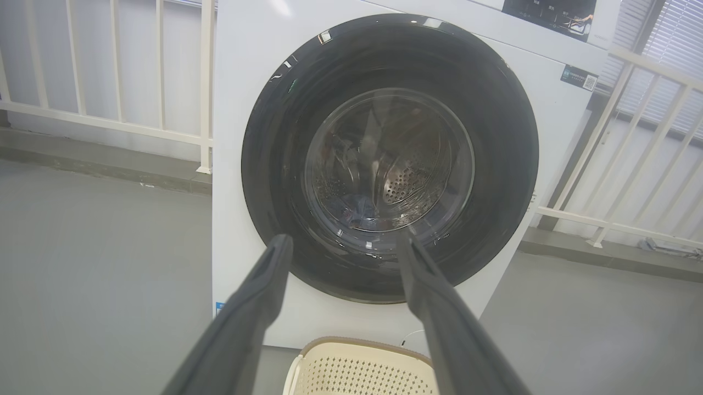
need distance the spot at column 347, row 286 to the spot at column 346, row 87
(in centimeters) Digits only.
33.3
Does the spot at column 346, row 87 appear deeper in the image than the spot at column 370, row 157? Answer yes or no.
No
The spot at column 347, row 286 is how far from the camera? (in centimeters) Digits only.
47.6
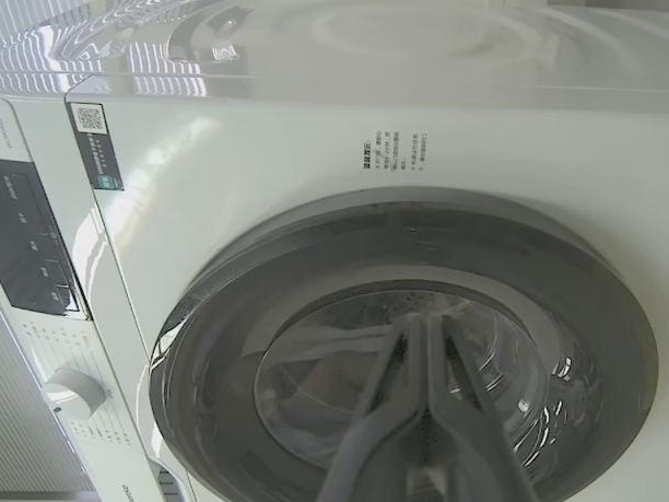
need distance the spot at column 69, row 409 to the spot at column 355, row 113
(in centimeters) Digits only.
42.0
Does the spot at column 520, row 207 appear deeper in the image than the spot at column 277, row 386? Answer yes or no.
No
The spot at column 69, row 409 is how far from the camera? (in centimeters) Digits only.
56.4
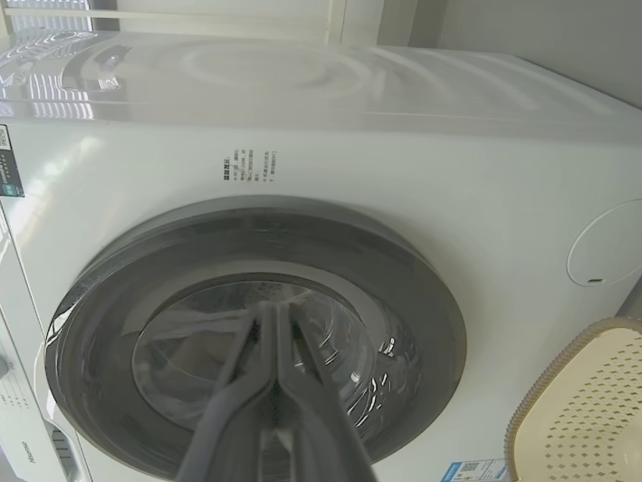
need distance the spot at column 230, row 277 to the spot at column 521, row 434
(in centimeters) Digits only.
39.1
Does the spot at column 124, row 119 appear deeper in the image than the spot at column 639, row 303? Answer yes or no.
No
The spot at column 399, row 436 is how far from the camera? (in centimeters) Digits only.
58.8
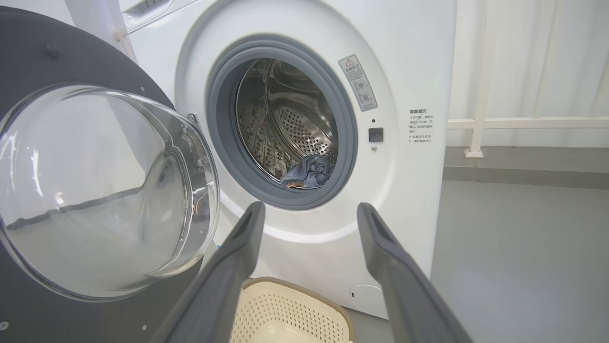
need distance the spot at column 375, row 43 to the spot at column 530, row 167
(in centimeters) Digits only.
104.2
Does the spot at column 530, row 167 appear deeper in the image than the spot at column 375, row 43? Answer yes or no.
Yes
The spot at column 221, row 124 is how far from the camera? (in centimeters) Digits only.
49.2
